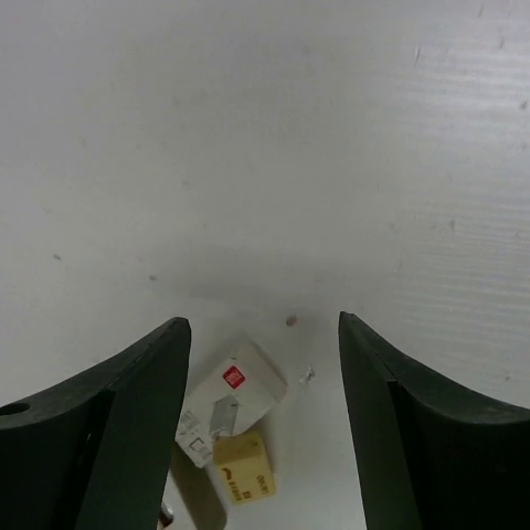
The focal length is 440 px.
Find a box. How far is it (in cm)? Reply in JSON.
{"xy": [244, 380], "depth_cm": 19.2}
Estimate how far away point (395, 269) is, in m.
0.18
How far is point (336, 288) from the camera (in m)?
0.19
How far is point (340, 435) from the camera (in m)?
0.20
